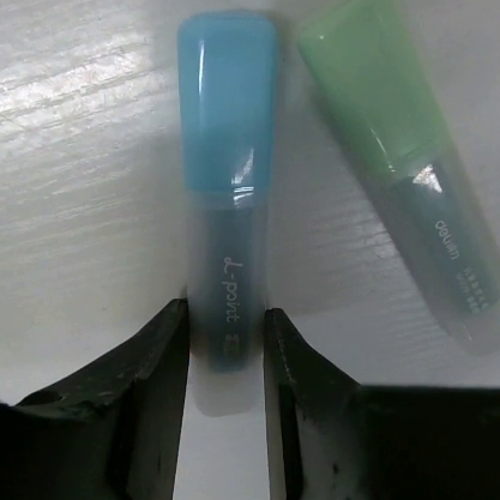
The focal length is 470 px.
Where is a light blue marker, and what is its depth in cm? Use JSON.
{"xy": [227, 48], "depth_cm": 10.7}
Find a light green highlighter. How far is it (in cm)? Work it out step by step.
Pixel: (357, 50)
Edge pixels: (363, 179), (451, 139)
Size in the image = sqrt((451 - 363)^2 + (179 - 139)^2) = 97 px
Real size ≈ 2.5 cm
Distance from the camera = focal length * real size / size in the image = 470 * 2.5 / 97 = 12.1 cm
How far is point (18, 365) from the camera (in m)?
0.15
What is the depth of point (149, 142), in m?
0.13
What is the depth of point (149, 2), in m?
0.12
